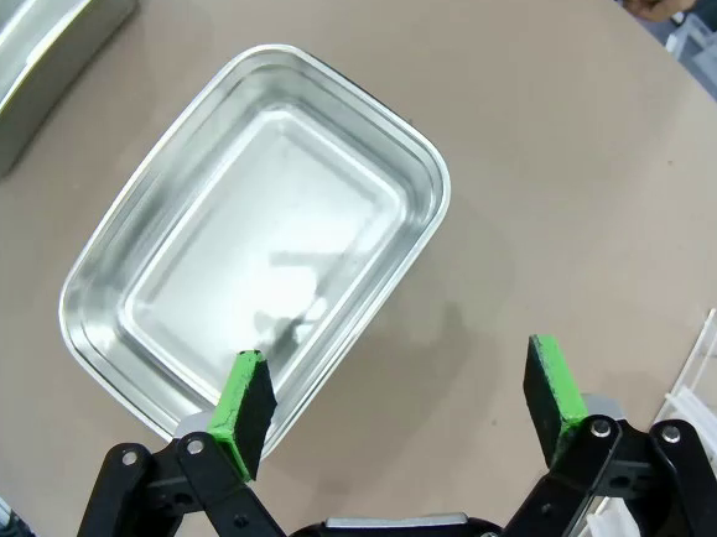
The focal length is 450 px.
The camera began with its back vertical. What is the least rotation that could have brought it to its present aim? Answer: approx. 86 degrees
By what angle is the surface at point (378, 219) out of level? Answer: approx. 1 degree
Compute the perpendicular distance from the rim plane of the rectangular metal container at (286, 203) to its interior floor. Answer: approx. 54 mm
